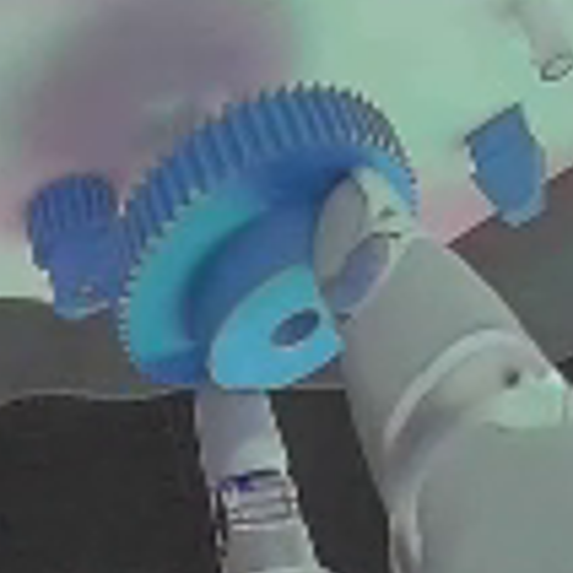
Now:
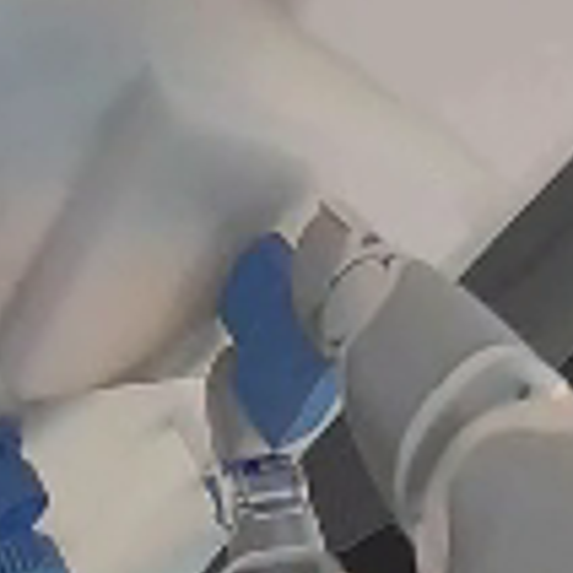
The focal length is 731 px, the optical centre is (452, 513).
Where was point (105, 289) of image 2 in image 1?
out of view
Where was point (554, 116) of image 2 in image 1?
out of view
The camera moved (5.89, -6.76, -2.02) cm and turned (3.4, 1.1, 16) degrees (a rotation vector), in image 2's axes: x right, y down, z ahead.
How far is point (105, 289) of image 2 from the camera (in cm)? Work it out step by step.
In image 1: out of view, so can't triangulate
Depth by eye ≈ 10.9 cm
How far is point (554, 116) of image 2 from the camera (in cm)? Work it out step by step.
In image 1: out of view, so can't triangulate
Depth by eye ≈ 18.4 cm
